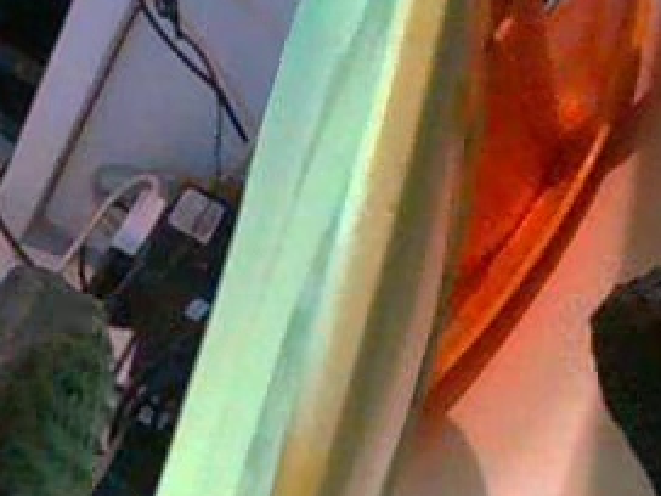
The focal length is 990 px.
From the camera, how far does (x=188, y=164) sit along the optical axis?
808 mm

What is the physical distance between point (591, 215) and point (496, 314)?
0.168ft

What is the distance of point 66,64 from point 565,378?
554 mm

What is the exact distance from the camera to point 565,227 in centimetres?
36.4

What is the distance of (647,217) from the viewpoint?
311 mm

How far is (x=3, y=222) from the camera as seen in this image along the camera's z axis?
0.92 m

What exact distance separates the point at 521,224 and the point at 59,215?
24.86 inches

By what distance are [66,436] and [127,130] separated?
2.441 ft

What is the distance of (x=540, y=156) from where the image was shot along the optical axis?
384mm

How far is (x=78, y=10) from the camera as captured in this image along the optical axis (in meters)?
0.69

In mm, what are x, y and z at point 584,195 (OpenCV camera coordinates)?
(93, -19, 365)

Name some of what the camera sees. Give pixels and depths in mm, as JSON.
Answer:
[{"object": "orange dish", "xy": [567, 120], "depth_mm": 391}]

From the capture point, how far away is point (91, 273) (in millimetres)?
841

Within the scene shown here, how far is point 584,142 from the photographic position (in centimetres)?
36.8

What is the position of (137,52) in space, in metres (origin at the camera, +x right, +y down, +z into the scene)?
(-0.144, -0.146, 0.724)
